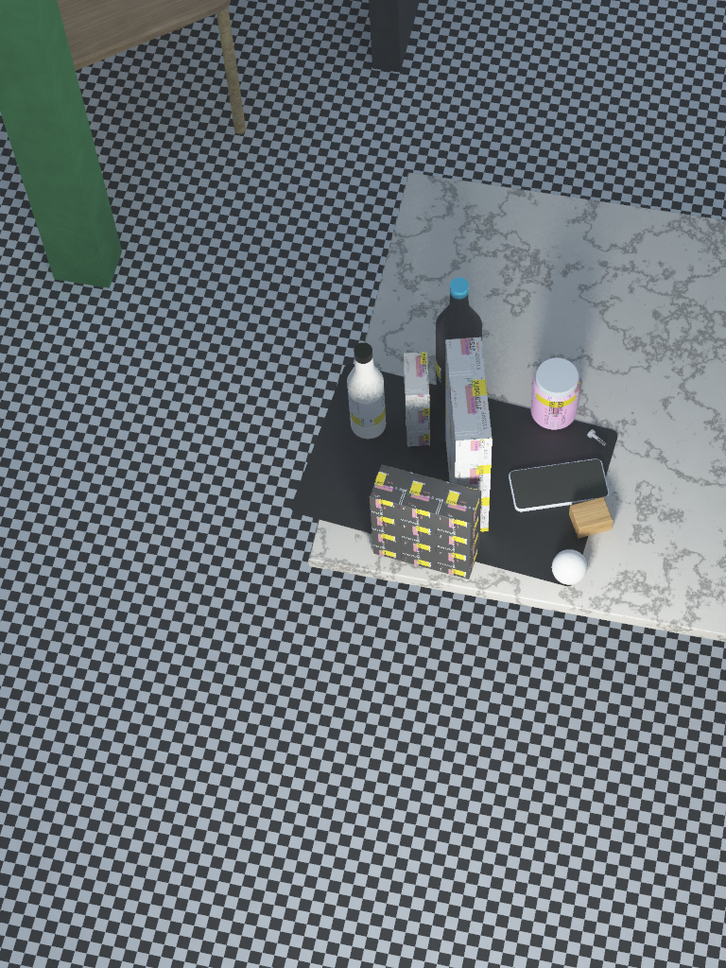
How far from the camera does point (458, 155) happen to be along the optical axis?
14.750 ft

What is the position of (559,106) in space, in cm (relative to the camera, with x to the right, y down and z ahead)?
(47.9, -92.3, 455.6)

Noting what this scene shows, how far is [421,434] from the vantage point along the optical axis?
3.115m

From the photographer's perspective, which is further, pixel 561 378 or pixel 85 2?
pixel 85 2

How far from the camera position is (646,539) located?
3.052m

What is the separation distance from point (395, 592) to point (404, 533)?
1004 mm

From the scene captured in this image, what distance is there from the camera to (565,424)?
3.143m

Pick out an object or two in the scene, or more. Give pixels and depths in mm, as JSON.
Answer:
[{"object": "bottle", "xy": [366, 394], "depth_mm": 3037}, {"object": "phone", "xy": [558, 485], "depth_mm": 3094}]

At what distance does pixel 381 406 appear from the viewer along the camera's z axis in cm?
309.0

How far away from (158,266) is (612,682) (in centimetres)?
145.7

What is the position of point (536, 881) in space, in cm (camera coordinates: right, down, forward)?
(33.8, 77.6, 363.9)

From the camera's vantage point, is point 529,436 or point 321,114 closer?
point 529,436

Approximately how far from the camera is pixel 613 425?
315.6 cm

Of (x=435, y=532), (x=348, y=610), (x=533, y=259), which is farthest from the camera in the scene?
(x=348, y=610)

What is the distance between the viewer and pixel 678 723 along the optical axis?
378.3 centimetres

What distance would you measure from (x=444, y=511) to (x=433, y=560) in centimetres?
16.2

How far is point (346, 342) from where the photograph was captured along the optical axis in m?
4.253

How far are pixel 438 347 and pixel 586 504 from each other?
0.354 metres
